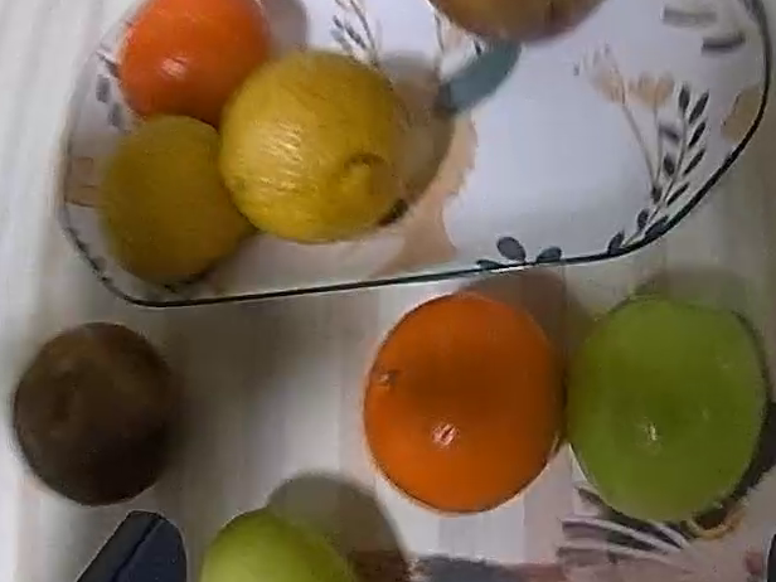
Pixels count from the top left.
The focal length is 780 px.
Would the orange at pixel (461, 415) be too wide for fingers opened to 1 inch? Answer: Yes
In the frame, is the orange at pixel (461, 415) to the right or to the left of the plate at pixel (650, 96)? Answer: Left
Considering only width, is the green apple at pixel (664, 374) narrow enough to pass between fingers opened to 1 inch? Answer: No
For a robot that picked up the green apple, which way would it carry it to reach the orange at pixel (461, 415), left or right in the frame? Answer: Left
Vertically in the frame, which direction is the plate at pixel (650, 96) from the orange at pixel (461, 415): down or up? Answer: Up
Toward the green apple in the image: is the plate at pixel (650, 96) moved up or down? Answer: Down
